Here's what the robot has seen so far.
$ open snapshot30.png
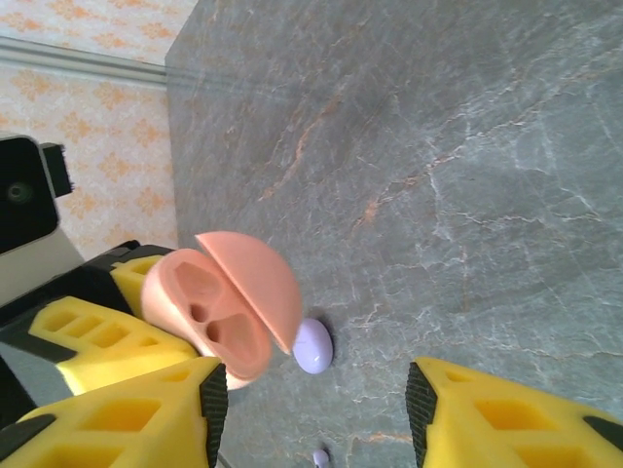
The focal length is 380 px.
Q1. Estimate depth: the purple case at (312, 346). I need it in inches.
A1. Around 13.2in.

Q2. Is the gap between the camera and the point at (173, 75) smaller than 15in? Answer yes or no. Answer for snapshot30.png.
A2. No.

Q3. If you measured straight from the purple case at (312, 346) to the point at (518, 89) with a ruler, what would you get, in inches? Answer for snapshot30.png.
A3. Around 9.8in.

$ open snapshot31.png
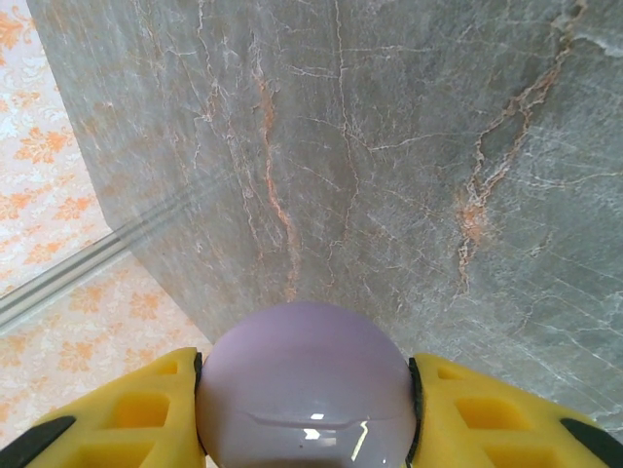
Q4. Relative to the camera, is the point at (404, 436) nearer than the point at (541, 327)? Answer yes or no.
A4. Yes.

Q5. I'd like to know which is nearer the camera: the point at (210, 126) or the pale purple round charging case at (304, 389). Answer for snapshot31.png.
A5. The pale purple round charging case at (304, 389).

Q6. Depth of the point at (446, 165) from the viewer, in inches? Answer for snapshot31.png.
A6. Around 4.9in.

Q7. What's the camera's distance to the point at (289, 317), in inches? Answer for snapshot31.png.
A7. Around 3.1in.

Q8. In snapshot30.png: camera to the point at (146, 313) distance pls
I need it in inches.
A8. Around 4.9in.

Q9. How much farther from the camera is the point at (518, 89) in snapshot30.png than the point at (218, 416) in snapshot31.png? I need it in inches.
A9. 5.2in.

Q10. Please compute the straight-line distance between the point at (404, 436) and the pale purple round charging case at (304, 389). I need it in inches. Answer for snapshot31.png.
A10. Around 0.8in.

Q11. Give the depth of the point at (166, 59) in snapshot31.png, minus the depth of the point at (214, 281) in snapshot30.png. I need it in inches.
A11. 3.1in.

